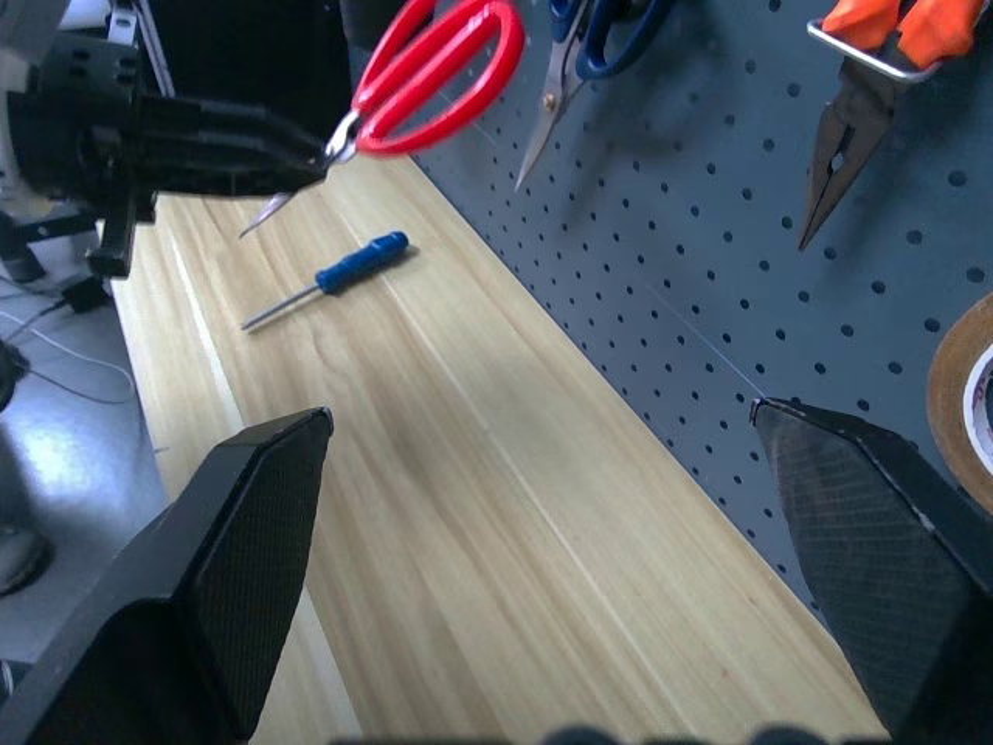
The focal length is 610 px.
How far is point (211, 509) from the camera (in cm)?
6.9
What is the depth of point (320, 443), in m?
0.100
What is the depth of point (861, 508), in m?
0.075
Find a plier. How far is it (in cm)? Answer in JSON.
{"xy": [933, 31], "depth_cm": 17.2}
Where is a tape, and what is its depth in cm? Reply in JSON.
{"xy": [959, 404], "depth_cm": 21.3}
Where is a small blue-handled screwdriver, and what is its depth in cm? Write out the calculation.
Location: (384, 249)
Edges: (245, 321), (407, 238)
Size in pixels = sqrt((407 - 245)**2 + (321 - 238)**2) = 182 px
True size ~ 14.7 cm
Depth = focal length * true size / size in pixels = 610 * 14.7 / 182 = 49.3 cm
